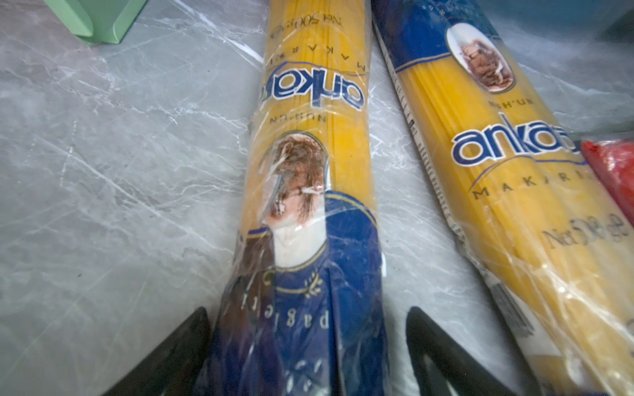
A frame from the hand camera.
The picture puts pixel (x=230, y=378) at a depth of 7 cm.
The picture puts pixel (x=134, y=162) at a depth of 13 cm.
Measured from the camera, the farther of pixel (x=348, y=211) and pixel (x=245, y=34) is pixel (x=245, y=34).
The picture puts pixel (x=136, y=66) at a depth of 15 cm.
